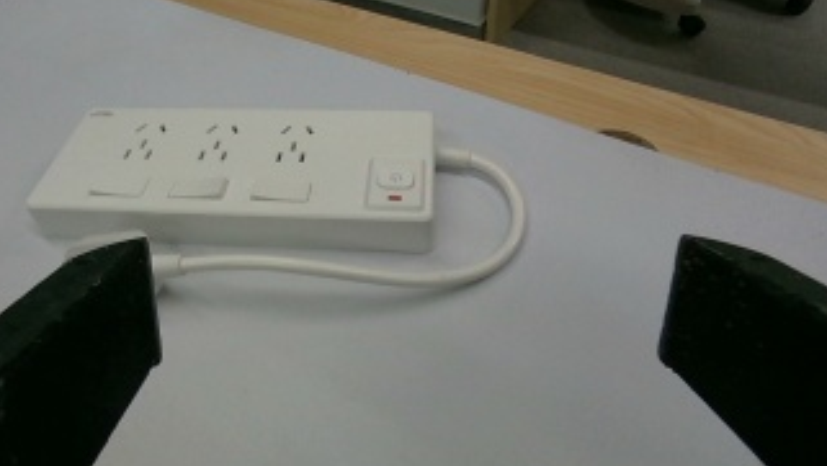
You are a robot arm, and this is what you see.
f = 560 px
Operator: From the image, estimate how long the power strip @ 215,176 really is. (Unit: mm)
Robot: 210 millimetres
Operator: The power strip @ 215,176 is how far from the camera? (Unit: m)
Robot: 0.296 metres
